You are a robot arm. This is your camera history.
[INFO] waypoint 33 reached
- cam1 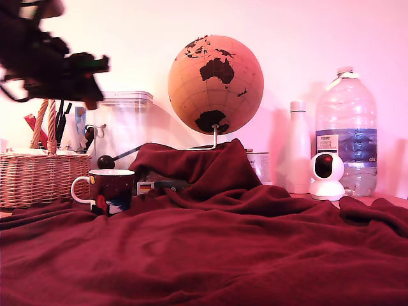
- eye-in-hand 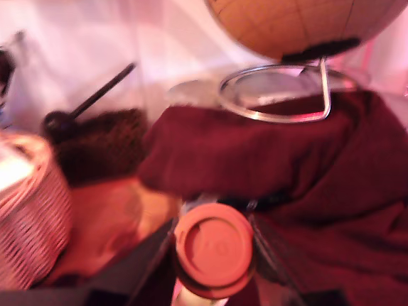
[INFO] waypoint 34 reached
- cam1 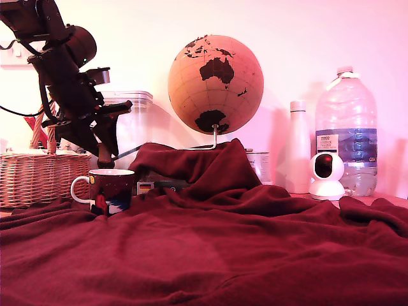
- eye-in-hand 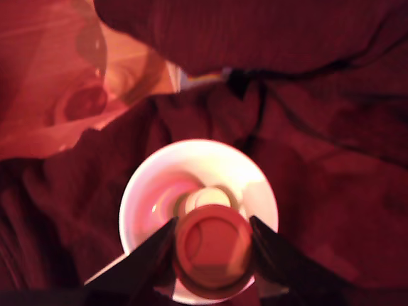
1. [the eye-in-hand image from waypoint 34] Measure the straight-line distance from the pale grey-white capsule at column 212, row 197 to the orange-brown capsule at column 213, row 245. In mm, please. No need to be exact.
about 78 millimeters
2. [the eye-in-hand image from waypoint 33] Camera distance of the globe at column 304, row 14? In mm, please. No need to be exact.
about 289 millimeters
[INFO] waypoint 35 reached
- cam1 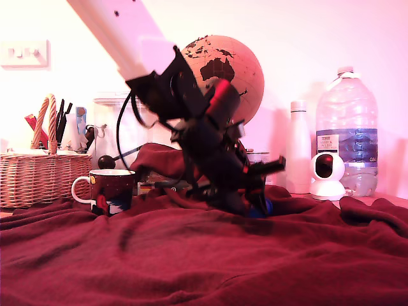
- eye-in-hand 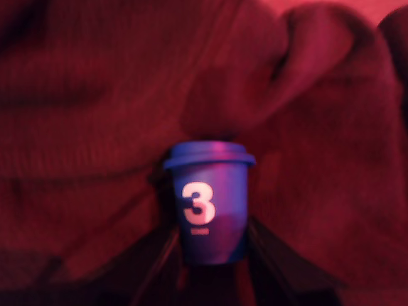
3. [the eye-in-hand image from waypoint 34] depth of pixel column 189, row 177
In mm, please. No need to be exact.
about 200 millimeters
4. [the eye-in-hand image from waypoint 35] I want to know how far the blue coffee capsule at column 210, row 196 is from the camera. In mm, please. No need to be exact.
about 108 millimeters
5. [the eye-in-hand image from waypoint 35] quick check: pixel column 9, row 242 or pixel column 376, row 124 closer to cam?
pixel column 9, row 242
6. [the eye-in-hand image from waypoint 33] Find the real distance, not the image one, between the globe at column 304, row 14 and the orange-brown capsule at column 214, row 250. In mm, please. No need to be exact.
about 253 millimeters
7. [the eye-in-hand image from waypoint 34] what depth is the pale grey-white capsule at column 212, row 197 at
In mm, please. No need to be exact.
about 190 millimeters
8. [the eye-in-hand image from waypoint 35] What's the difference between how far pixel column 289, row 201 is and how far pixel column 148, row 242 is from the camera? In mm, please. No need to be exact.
about 42 millimeters
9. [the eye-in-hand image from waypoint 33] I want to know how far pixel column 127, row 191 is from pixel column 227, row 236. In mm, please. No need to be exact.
about 383 millimeters
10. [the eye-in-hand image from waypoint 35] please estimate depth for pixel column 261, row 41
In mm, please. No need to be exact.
about 127 millimeters
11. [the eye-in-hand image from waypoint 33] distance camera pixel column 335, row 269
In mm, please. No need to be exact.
about 344 millimeters
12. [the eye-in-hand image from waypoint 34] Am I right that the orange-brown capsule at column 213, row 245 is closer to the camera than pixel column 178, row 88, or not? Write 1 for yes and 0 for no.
1
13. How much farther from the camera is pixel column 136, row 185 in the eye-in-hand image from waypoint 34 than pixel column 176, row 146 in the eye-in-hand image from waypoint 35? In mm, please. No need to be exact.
46 millimeters
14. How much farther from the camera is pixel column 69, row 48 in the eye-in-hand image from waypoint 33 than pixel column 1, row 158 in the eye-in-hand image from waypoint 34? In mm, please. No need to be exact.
228 millimeters
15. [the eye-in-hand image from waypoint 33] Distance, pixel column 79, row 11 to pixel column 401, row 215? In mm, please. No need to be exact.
about 486 millimeters
